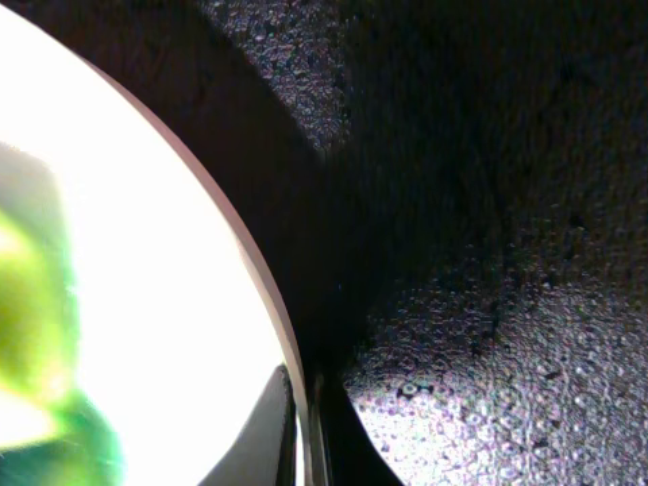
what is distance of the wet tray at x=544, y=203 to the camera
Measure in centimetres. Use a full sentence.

The distance between the lens and the wet tray at x=544, y=203 is 7.8 cm.

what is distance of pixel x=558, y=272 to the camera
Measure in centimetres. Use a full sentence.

The distance between the lens and pixel x=558, y=272 is 8.2 cm.

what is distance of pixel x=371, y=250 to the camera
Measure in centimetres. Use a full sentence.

The distance between the lens and pixel x=371, y=250 is 8.9 cm.

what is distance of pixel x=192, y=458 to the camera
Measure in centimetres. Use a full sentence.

The distance between the lens and pixel x=192, y=458 is 11.7 cm.

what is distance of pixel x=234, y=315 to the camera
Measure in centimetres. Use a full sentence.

The distance between the lens and pixel x=234, y=315 is 9.9 cm.

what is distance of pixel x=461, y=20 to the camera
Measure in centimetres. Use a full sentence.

The distance between the lens and pixel x=461, y=20 is 7.1 cm.

